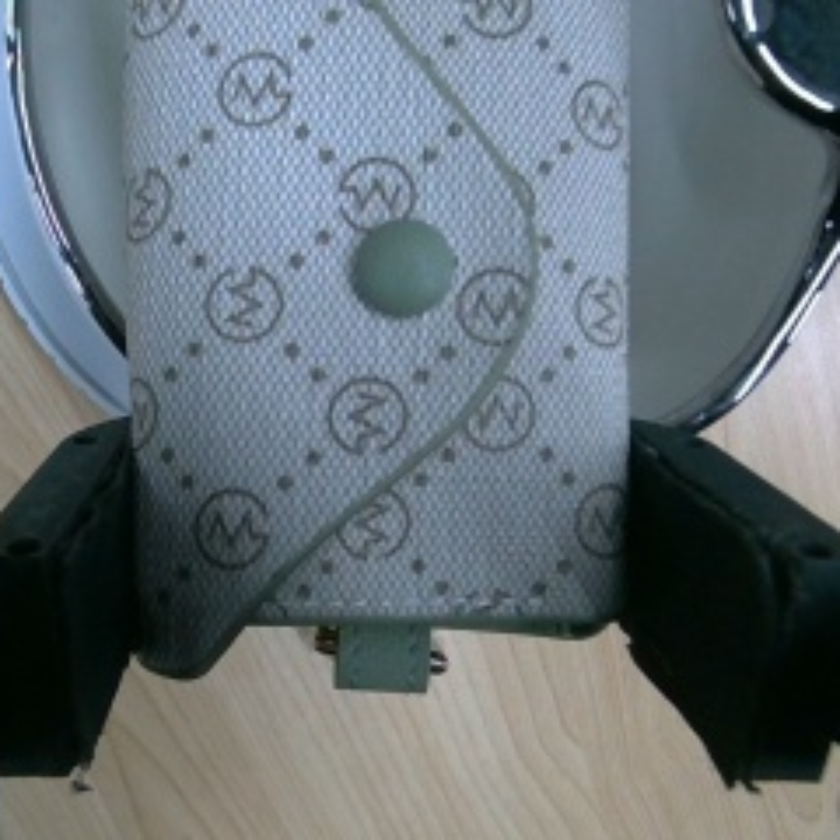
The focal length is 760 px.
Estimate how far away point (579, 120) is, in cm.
8.1
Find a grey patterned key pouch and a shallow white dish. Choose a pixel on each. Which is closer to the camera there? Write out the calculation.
Grey patterned key pouch: at (376, 145), depth ≈ 8.0 cm
Shallow white dish: at (757, 145), depth ≈ 11.3 cm
Depths: 8.0 < 11.3
Closer to the camera: grey patterned key pouch
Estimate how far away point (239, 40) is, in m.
0.080
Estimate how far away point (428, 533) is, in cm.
8.3
